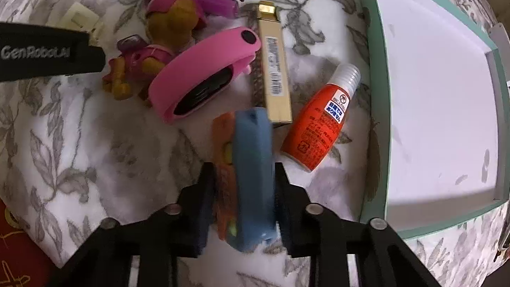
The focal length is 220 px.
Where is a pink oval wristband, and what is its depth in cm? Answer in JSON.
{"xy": [207, 67], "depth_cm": 8.9}
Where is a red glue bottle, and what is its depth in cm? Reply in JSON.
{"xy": [315, 131], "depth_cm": 11.3}
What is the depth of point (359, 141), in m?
0.131
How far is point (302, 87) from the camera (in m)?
0.138
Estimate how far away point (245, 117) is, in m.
0.098
